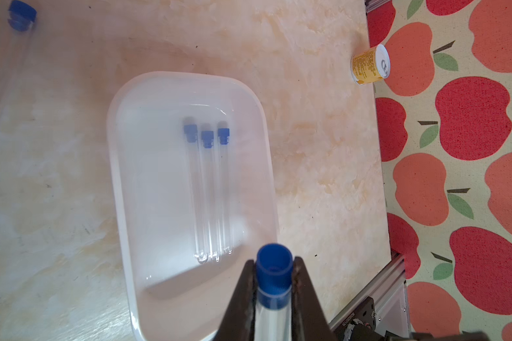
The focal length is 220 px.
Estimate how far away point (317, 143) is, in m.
0.44
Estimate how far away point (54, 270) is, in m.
0.20
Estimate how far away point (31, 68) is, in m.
0.20
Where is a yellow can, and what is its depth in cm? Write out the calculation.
Position in the image: (369, 63)
Edges: (364, 52), (377, 80)
Size in the image = √((377 − 364)² + (80 − 52)²) = 31 px
Real size ≈ 7.0 cm
Depth = focal length × real size ÷ size in the image = 220 × 7.0 ÷ 31 = 49.7 cm
